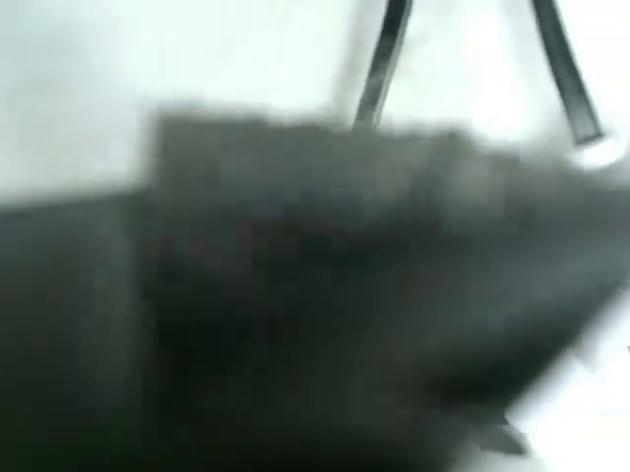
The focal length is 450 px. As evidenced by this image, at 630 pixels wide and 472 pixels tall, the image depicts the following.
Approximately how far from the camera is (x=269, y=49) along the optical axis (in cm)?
9.5

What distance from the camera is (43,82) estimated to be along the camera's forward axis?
3.91 inches

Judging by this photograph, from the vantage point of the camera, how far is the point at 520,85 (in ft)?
0.319

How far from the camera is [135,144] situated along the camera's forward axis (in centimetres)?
10.5

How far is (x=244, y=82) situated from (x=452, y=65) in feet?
0.147

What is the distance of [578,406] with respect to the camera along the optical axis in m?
0.144

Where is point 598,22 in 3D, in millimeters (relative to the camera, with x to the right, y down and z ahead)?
(59, -42, 90)

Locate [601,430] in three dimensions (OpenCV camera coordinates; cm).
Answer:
(9.8, 6.7, 14.9)

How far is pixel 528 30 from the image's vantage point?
0.092m

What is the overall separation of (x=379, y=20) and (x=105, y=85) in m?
0.061

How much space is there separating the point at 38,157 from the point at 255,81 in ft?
0.185

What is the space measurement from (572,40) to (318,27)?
0.172 ft

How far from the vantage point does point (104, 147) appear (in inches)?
4.18

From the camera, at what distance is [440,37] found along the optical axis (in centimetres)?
9.3

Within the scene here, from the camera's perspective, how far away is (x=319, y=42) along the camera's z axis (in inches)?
3.71

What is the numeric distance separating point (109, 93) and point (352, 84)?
5.4cm

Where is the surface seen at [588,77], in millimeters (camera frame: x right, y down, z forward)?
(60, -33, 96)

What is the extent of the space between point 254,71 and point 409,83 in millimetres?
33
